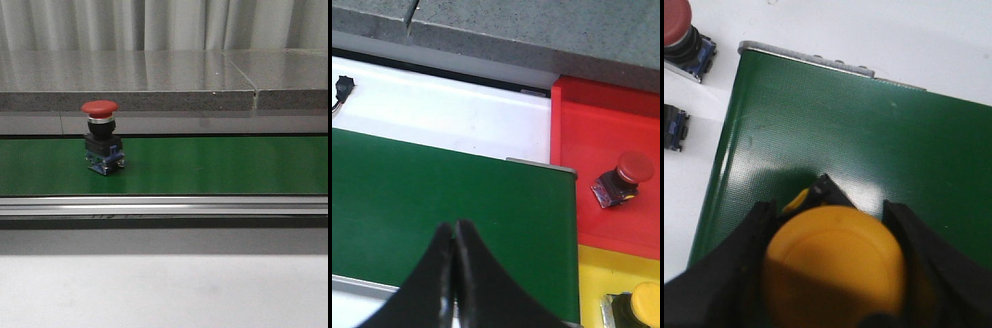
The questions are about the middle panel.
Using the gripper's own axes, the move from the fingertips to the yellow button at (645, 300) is 16.3 centimetres to the right, 14.7 centimetres down and 13.3 centimetres forward.
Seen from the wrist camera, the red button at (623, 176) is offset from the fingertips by 18.3 centimetres to the right.
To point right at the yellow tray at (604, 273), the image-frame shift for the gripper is down.
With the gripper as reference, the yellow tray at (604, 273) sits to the right.
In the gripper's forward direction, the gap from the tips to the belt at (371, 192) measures 19.9 centimetres.
